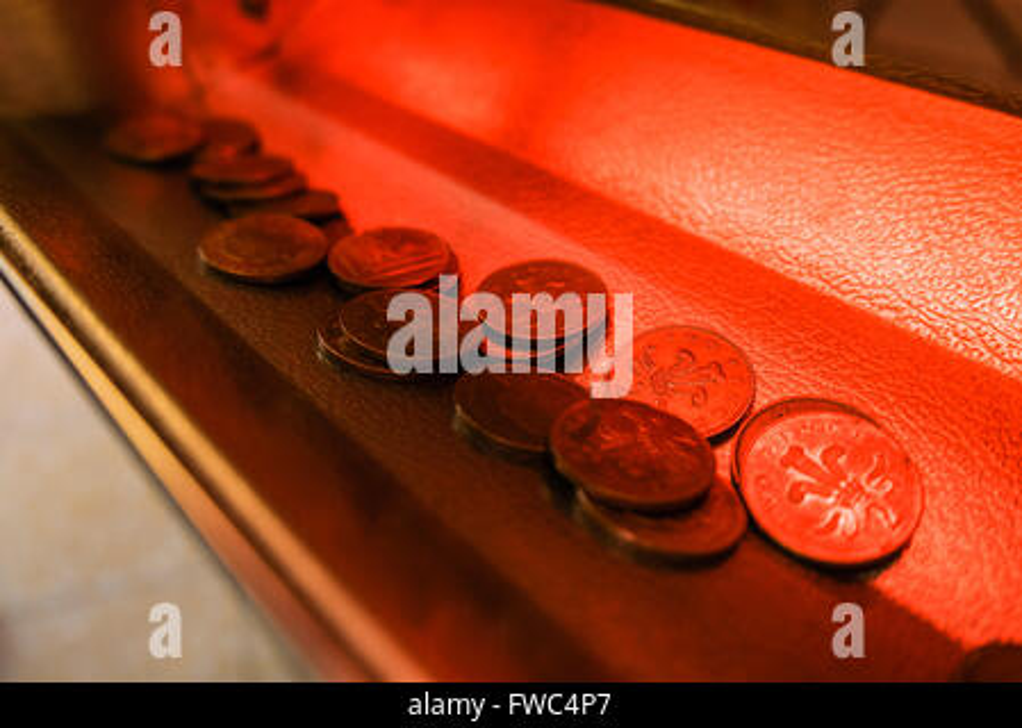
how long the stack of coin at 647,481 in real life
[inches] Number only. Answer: 1.1
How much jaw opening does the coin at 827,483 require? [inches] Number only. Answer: 1.0
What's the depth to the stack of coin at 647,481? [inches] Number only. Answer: 5.1
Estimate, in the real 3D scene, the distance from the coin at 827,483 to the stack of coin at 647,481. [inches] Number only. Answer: 1.0
